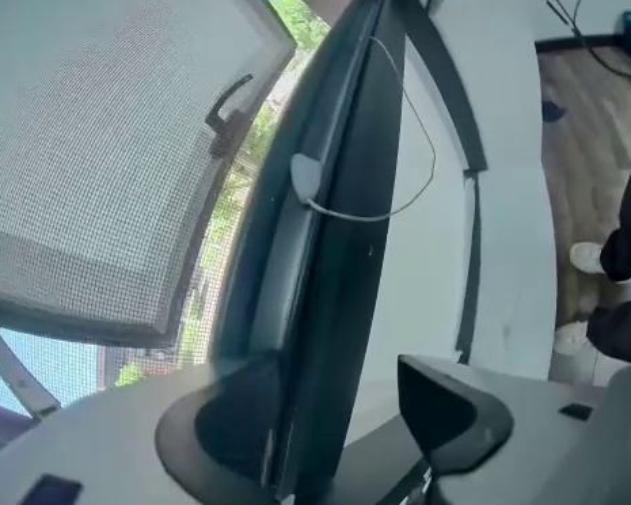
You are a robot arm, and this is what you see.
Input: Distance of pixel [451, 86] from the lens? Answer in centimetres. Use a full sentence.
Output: The camera is separated from pixel [451, 86] by 48.0 cm.
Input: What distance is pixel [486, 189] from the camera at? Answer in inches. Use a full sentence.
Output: The distance from the camera to pixel [486, 189] is 28.3 in.
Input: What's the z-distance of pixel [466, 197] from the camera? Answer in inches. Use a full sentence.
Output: Pixel [466, 197] lies at roughly 29.8 in from the camera.
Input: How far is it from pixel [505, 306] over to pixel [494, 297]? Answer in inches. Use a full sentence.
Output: The Euclidean distance from pixel [505, 306] to pixel [494, 297] measures 2.1 in.
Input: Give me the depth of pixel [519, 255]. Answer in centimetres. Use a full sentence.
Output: Pixel [519, 255] lies at roughly 56.6 cm from the camera.
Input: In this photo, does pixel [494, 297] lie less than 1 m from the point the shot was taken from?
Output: Yes.
